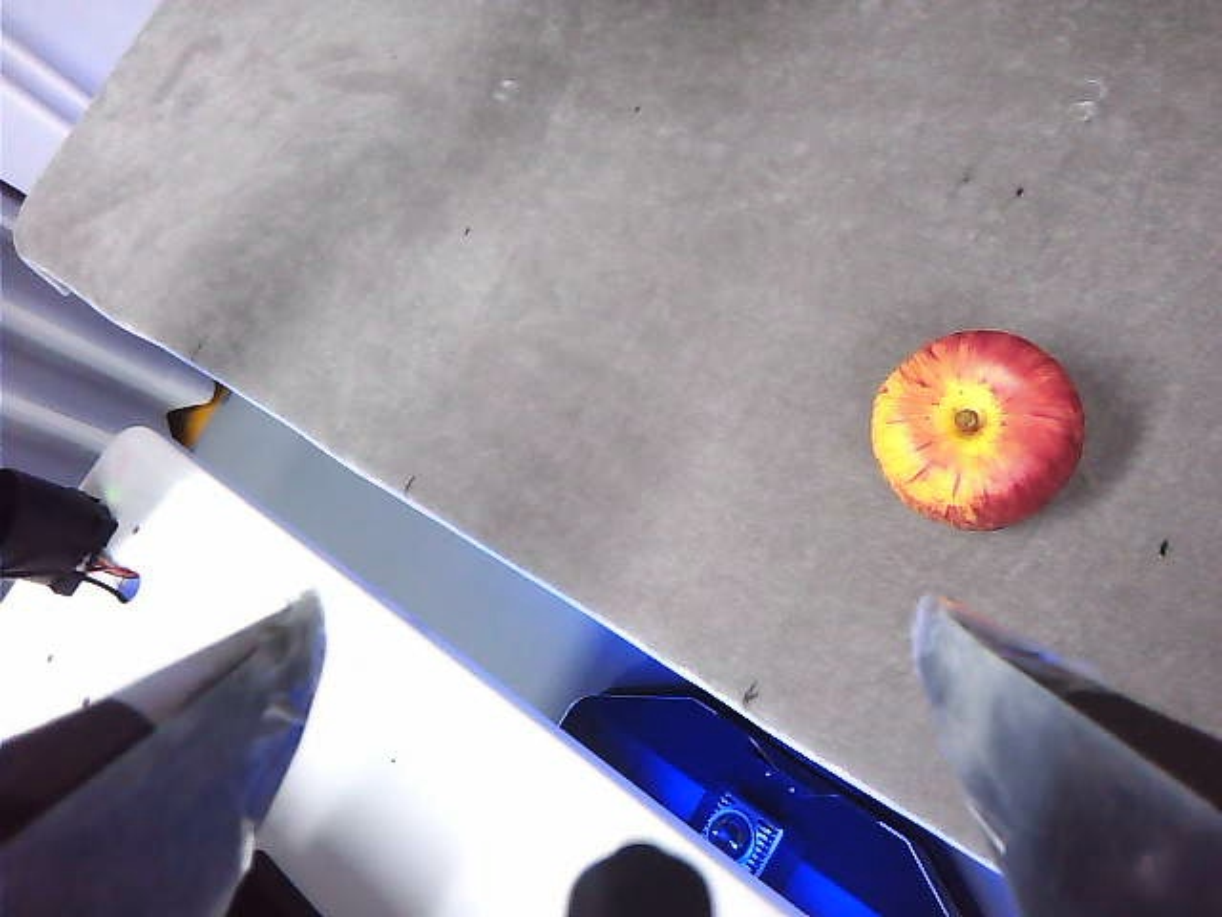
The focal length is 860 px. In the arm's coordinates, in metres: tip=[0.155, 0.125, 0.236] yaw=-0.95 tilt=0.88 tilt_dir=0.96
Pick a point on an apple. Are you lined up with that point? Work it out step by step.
Apple: pixel (978, 425)
Spot straight below the gripper: (848, 766)
Gap right in the picture ≈ 0.065 m
Gap up in the picture ≈ 0.102 m
Picture right, in the arm's axes = (cos(yaw), sin(yaw)) = (cos(-0.95), sin(-0.95)) = (0.582, -0.813)
Picture up, in the arm's axes = (-sin(yaw), cos(yaw)) = (0.813, 0.582)
Move = gap right * picture right + gap up * picture up = 0.065 * (0.582, -0.813) + 0.102 * (0.813, 0.582) = (0.121, 0.007) m
New position = tip + move = (0.155, 0.125) + (0.121, 0.007) = (0.276, 0.132) m
Distance to move = sqrt(0.121^2 + 0.007^2) = 0.121 m
Lined up (within 0.02 m)? 0.121 >= 0.02, so no
